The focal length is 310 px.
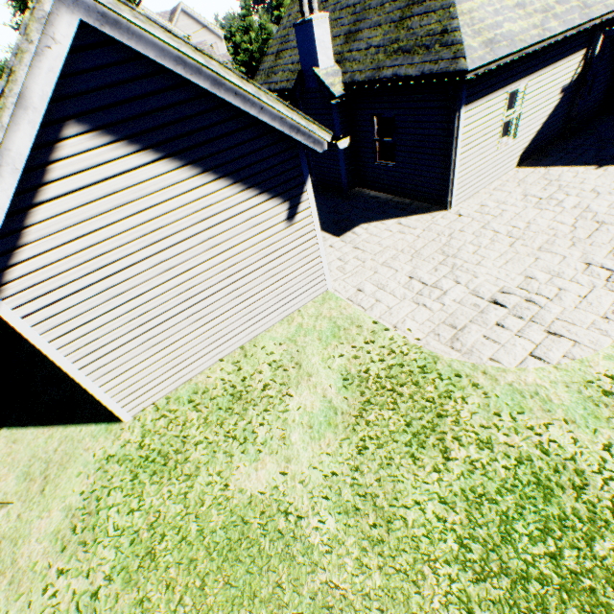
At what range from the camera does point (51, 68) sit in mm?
3076

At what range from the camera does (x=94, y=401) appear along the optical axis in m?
6.50

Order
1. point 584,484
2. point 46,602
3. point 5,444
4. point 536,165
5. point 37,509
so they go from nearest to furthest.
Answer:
point 584,484 → point 46,602 → point 37,509 → point 5,444 → point 536,165

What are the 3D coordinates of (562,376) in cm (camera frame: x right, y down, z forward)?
(400, 109, 480)

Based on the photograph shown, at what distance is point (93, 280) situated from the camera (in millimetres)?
4566

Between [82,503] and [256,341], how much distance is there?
12.9 feet

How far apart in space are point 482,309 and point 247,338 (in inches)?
193

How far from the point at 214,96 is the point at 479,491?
6.49m

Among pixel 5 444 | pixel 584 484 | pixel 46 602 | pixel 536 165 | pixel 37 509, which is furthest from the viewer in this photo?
pixel 536 165

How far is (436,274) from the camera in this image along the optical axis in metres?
7.23

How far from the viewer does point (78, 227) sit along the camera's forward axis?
4.18 m

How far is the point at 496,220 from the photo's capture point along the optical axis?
27.6 feet

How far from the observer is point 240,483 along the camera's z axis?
4625 mm

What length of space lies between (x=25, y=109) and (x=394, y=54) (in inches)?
359

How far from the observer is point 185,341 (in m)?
5.93

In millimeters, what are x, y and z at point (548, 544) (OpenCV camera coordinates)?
(2656, 2613, 3379)

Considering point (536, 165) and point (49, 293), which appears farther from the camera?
point (536, 165)

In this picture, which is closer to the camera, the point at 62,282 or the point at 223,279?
the point at 62,282

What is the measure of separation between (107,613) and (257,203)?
20.1 ft

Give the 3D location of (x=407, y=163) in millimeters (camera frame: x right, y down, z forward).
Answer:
(3176, -4544, 9727)

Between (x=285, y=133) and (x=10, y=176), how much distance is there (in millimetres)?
3479

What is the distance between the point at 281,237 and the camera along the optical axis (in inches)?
243

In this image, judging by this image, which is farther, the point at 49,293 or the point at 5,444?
the point at 5,444
